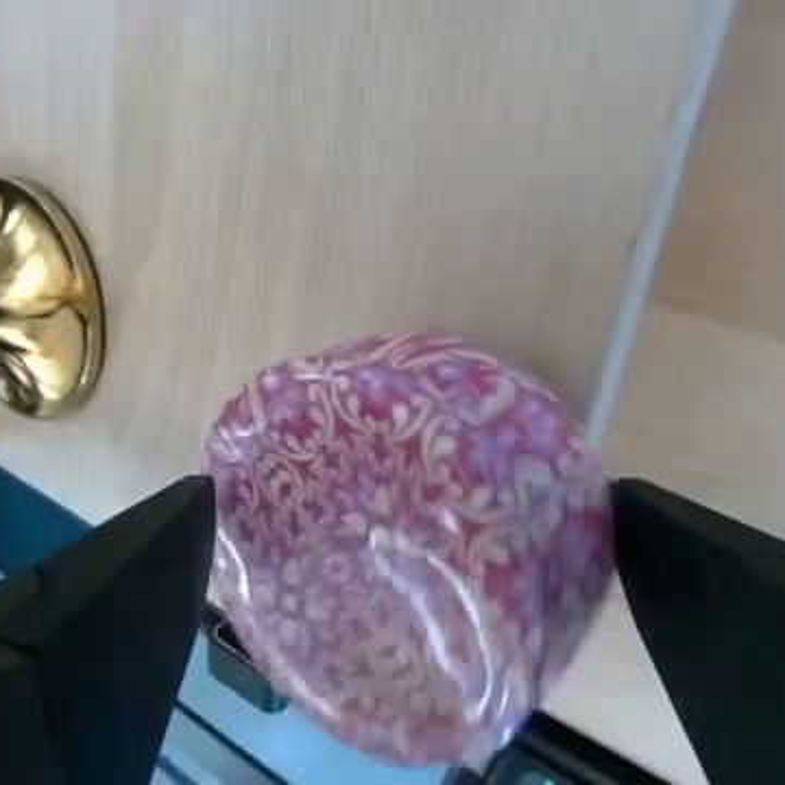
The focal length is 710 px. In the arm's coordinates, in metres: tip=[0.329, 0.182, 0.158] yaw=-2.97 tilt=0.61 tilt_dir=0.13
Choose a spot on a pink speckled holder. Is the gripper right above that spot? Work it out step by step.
Pink speckled holder: at (413, 570)
Spot straight below the gripper: (423, 508)
Offset right in the image ≈ 0.007 m
Offset up in the image ≈ 0.000 m
Image right, in the arm's axes = (cos(yaw), sin(yaw)) = (cos(-2.97), sin(-2.97)) = (-0.985, -0.171)
Image up, in the arm's axes = (-sin(yaw), cos(yaw)) = (0.171, -0.985)
Move = offset right × image right + offset up × image up = 0.007 × (-0.985, -0.171) + 0.000 × (0.171, -0.985) = (-0.007, -0.001) m
Goal = tip + move = (0.329, 0.182) + (-0.007, -0.001) = (0.322, 0.181) m
Distance to move = √((-0.007)² + (-0.001)²) = 0.007 m
Lined up (within 0.02 m)? 0.007 < 0.02, so yes
